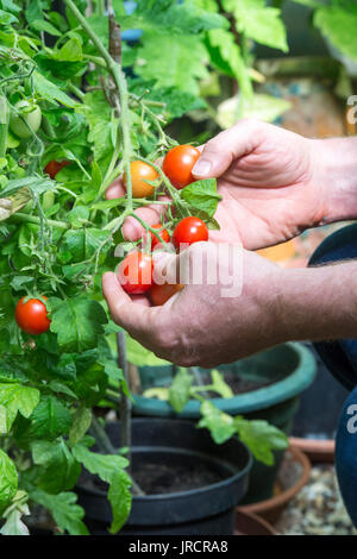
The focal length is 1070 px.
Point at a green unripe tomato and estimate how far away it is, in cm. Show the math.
Pixel: (27, 118)
Edge pixels: (18, 137), (32, 104)
Size in the image = √((32 - 18)² + (137 - 104)²) = 36 px
Actual size ≈ 2.8 cm
Distance from the camera = focal length · actual size / size in the image = 1070 · 2.8 / 36 = 83.2 cm
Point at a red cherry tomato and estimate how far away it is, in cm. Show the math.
Pixel: (180, 164)
Edge pixels: (175, 186), (186, 145)
Size in the image = √((186 - 175)² + (186 - 145)²) = 42 px
Actual size ≈ 3.4 cm
Distance from the camera = focal length · actual size / size in the image = 1070 · 3.4 / 42 = 86.6 cm
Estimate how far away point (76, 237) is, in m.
0.800
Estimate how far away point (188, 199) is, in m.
0.842
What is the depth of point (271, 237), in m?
1.041
